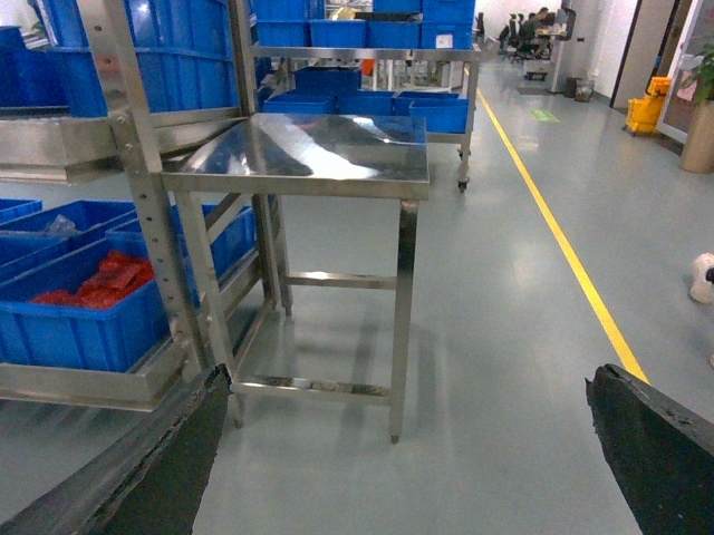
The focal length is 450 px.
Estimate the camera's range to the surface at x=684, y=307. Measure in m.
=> 1.871m
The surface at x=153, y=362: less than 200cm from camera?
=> Yep
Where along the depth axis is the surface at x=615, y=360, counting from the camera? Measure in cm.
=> 158.4cm
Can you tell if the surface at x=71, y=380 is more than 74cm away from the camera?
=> Yep
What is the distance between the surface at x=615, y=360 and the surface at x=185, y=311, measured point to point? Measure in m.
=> 1.429m
